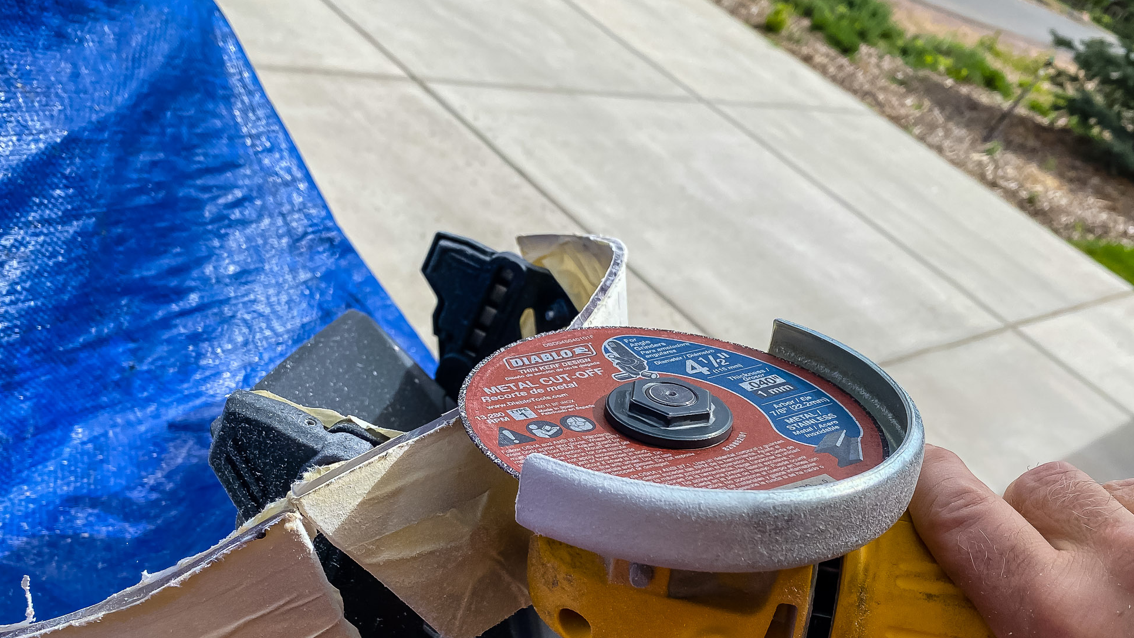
how far away is the metal cut-off wheel at (697, 444) from the red abrasive disc at (656, 366)
Answer in cm. A rough figure will do. around 5 cm
Quick one: how much further out is the point at (978, 600) than the point at (694, 544) in cm? A rough figure will do. around 5 cm
How much deeper does the point at (523, 293) sit in the image than the red abrasive disc at (656, 366) in cm? A rough figure will do. around 14 cm
the depth at the metal cut-off wheel in cm? A rough figure will do. around 33 cm
Determine whether the point at (923, 581) is positioned at a distance of less than 50 cm from the camera. (yes/no) yes
